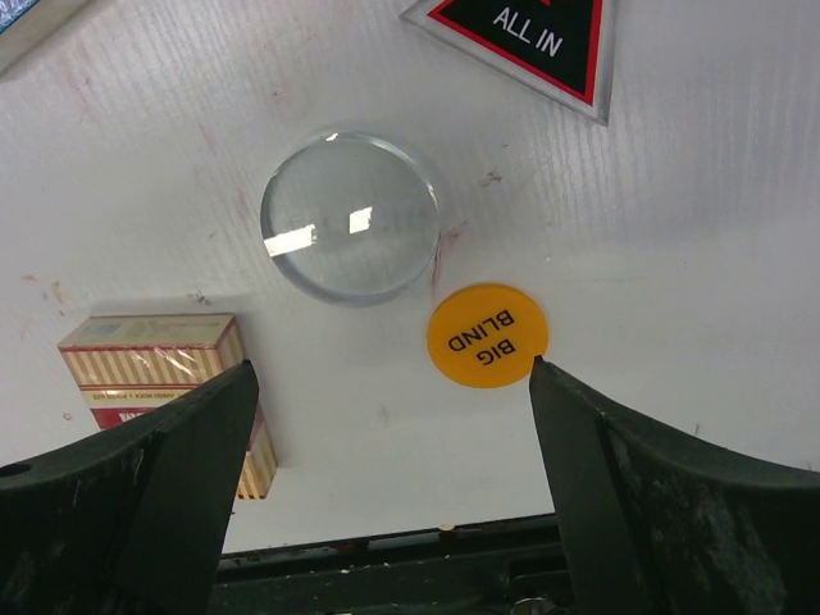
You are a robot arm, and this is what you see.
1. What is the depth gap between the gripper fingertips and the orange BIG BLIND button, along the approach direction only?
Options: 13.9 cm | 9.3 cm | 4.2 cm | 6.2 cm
4.2 cm
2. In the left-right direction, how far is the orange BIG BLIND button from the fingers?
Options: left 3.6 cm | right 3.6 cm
right 3.6 cm
